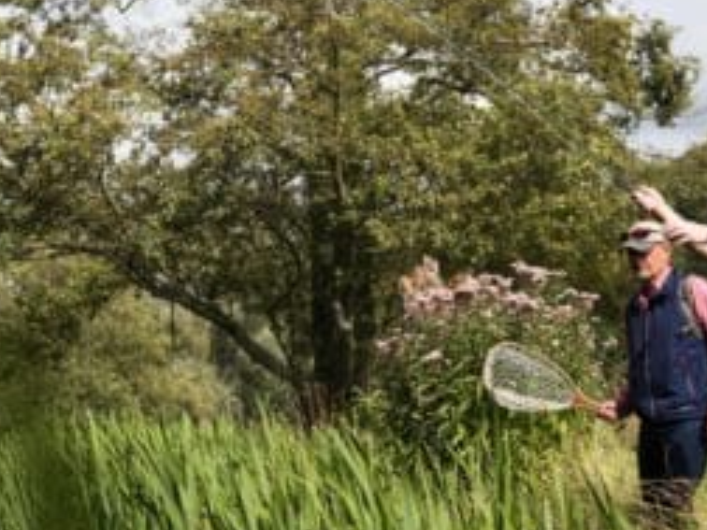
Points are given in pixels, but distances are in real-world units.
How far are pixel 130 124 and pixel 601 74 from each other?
618 centimetres

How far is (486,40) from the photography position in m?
24.9

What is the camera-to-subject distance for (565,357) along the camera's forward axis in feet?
43.6

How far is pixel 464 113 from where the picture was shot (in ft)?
81.6

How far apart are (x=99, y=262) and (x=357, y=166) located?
4080 millimetres

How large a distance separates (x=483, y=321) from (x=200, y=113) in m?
12.7

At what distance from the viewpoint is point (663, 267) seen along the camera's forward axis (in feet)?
23.4

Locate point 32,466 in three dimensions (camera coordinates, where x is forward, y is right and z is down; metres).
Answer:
(0.74, -0.12, 0.08)

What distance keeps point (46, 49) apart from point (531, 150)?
19.9ft

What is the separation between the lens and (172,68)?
974 inches

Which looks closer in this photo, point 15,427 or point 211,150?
point 15,427

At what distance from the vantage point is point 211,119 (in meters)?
24.3

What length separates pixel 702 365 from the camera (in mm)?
7215

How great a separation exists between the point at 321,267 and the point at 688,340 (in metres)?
18.5

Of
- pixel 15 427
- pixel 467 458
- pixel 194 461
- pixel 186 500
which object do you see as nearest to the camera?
pixel 15 427

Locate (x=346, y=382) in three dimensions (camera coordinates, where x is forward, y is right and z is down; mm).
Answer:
(25181, -90, 1508)

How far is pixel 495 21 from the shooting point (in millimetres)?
25354

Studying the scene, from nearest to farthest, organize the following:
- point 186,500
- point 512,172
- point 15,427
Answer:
point 15,427, point 186,500, point 512,172

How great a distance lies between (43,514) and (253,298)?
2656 centimetres

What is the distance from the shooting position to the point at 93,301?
26545 mm

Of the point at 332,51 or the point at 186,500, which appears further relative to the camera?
the point at 332,51

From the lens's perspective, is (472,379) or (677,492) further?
(472,379)

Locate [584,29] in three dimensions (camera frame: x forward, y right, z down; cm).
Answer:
(2590, 301, -306)
